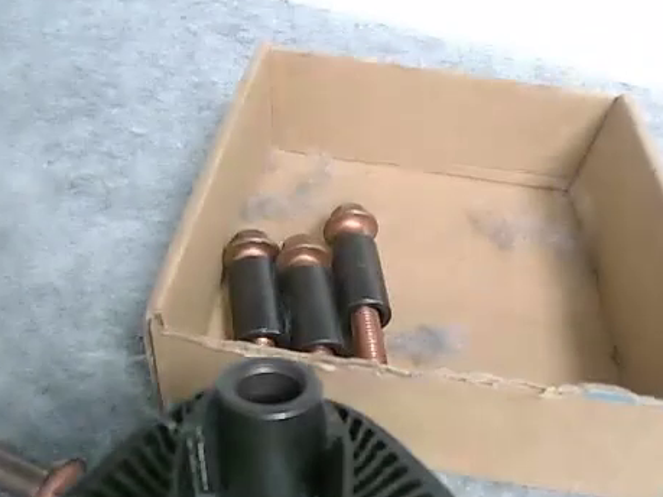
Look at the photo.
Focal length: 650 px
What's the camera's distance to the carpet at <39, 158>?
0.286m.
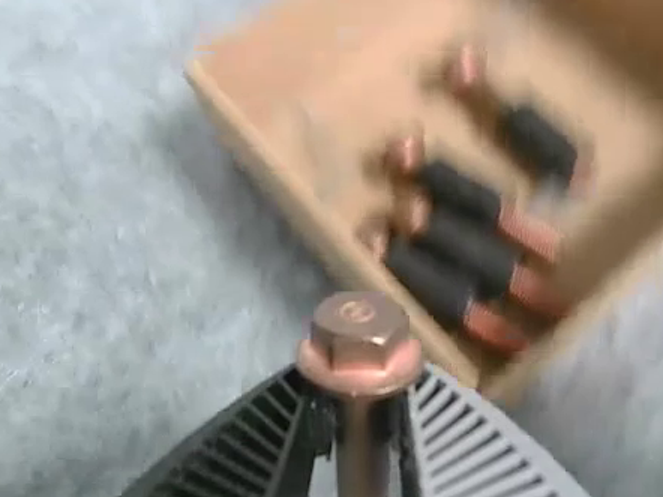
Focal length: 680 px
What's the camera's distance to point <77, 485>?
0.243m.
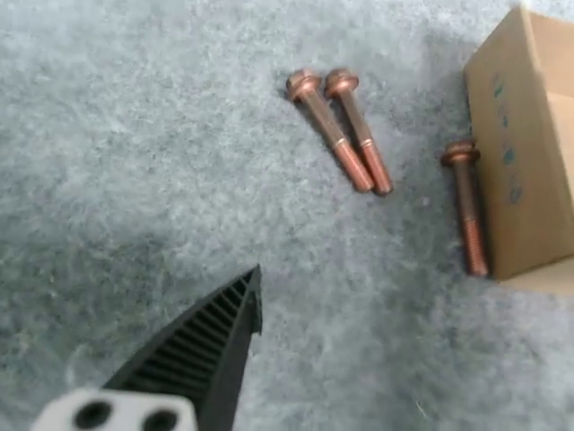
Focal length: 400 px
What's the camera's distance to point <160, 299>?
0.173m.
